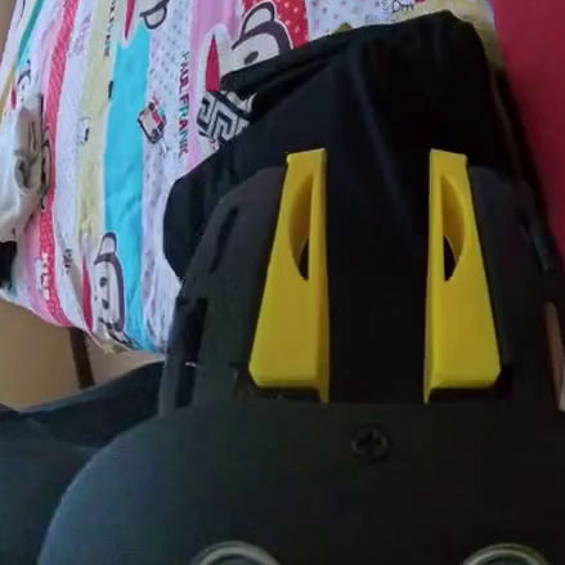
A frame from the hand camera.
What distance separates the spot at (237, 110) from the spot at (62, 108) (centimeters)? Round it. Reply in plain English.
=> The real-world distance between the spot at (237, 110) and the spot at (62, 108) is approximately 62 cm.
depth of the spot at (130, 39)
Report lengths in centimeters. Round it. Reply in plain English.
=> The image puts the spot at (130, 39) at a depth of 61 cm.
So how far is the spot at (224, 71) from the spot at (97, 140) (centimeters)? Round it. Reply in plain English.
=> The vector from the spot at (224, 71) to the spot at (97, 140) has a length of 35 cm.
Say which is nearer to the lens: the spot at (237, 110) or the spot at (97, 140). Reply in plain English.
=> Out of the spot at (237, 110) and the spot at (97, 140), closest to the camera is the spot at (237, 110).
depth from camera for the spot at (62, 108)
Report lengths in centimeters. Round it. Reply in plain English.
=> From the viewpoint of this photo, the spot at (62, 108) is 76 cm away.
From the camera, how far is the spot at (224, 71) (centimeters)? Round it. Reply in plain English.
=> Looking through the camera, the spot at (224, 71) is about 49 cm away.
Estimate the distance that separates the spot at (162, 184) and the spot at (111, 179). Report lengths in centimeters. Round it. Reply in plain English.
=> A string stretched from the spot at (162, 184) to the spot at (111, 179) would measure 16 cm.
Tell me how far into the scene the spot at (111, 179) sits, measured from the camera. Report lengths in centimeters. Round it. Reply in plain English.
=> From the viewpoint of this photo, the spot at (111, 179) is 65 cm away.
